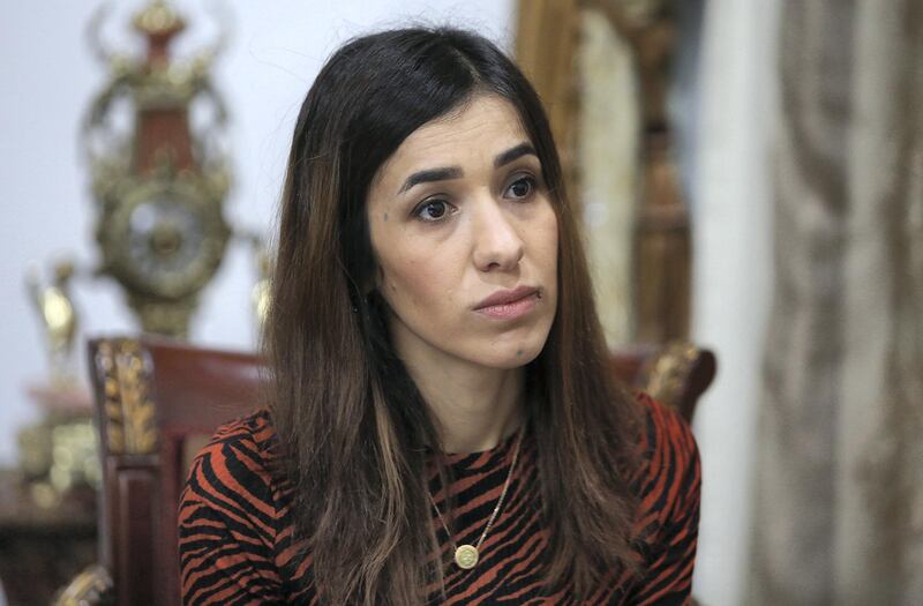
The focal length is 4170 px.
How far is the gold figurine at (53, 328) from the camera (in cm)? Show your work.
Edge pixels: (55, 264), (66, 383)
Real size ≈ 10.4 cm
Apparent size = sqrt((66 - 55)^2 + (383 - 264)^2) = 120 px
Distance from the camera = focal length * real size / apparent size = 4170 * 10.4 / 120 = 361.4 cm
